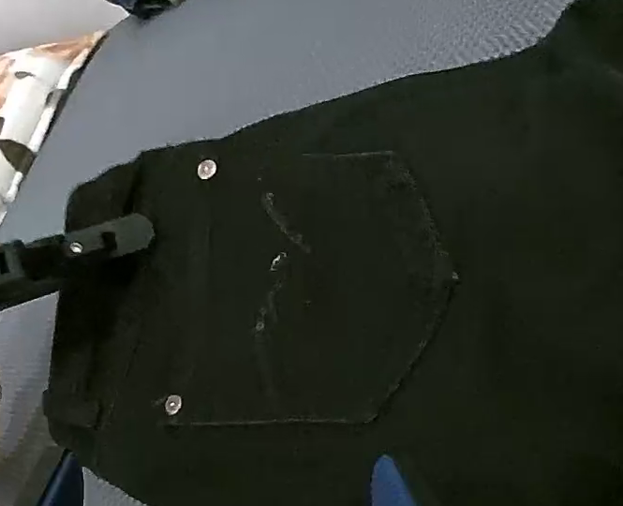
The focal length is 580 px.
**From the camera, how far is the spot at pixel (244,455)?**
around 0.221 m

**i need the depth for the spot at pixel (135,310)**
around 0.299 m

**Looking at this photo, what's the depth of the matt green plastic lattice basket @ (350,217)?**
I can't see the matt green plastic lattice basket here.

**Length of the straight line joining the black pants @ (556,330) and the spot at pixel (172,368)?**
around 0.177 m

